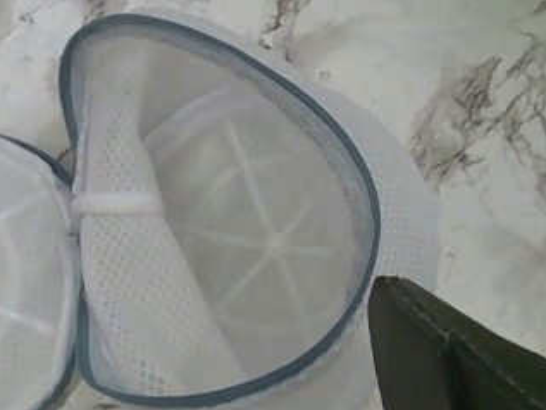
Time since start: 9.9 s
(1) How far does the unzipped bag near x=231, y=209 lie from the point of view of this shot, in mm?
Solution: 378 mm
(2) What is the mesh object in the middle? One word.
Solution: Bag
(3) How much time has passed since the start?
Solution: 9.9 seconds
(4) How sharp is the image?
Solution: Slightly soft and blurry
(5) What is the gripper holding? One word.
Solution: Nothing
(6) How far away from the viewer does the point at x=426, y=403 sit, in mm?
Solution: 117 mm
